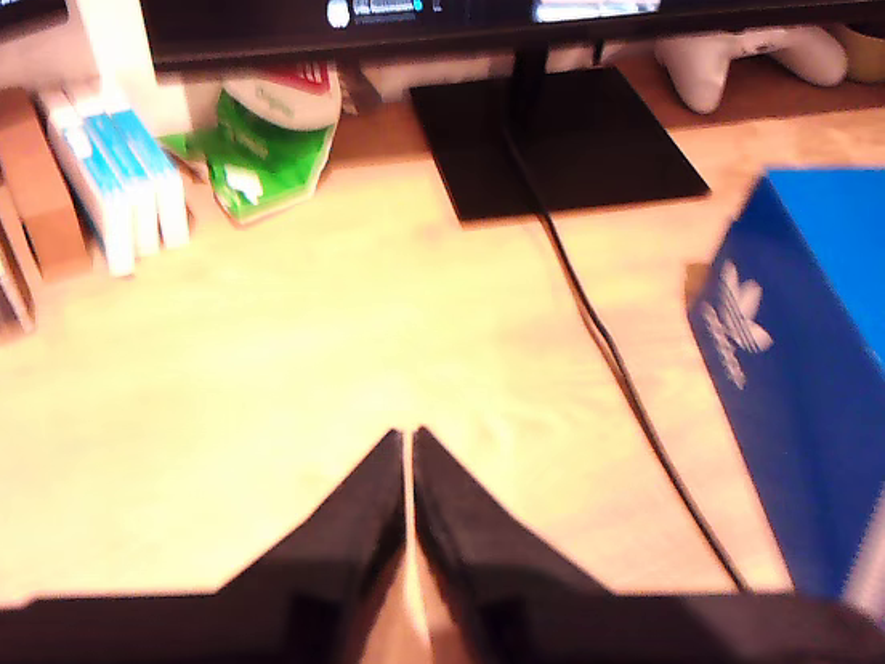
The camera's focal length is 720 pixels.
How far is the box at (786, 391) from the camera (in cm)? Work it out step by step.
True span ~ 18.7 cm
Edge pixels: (786, 170), (786, 562)
Span in pixels = 562 - 170 = 392 px
Depth = focal length * true span / span in pixels = 720 * 18.7 / 392 = 34.3 cm
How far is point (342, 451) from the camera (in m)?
0.374
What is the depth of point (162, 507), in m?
0.351
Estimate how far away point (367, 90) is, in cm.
60.0
